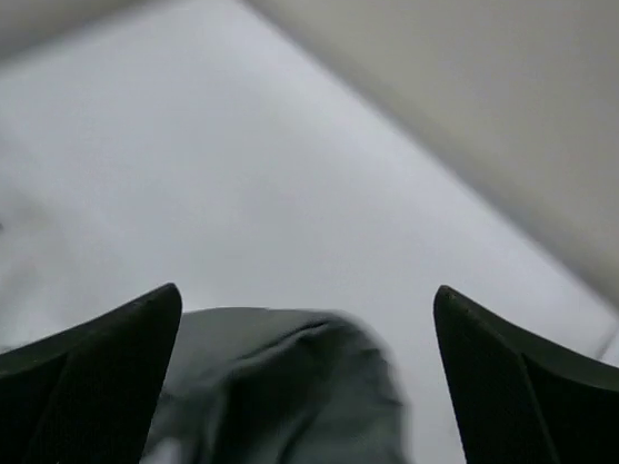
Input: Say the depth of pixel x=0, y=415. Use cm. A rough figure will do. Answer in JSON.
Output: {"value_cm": 7}
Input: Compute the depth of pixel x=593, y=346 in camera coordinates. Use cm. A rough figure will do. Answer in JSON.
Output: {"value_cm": 56}
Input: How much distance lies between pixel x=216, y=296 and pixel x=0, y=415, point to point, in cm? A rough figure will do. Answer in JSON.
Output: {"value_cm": 48}
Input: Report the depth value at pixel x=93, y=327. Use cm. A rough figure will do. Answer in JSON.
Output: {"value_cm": 10}
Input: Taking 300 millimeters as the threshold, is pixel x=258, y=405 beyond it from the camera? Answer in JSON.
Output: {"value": true}
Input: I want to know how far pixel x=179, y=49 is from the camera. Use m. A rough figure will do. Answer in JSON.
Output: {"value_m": 0.73}
